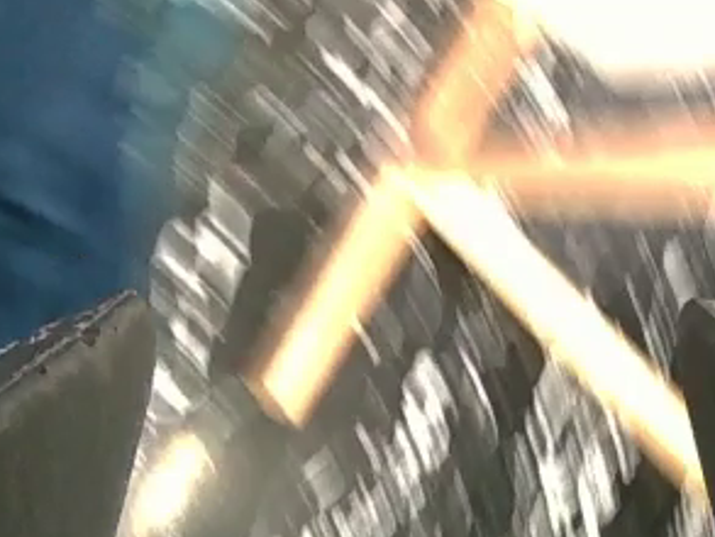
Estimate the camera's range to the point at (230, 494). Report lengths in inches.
Estimated at 17.8 inches.
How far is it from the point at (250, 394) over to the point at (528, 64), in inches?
Somewhere around 10.0 inches.
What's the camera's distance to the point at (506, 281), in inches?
About 20.6 inches.
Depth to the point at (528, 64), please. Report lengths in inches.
Roughly 21.8 inches from the viewpoint.
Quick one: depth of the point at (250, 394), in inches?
I'd estimate 17.9 inches.
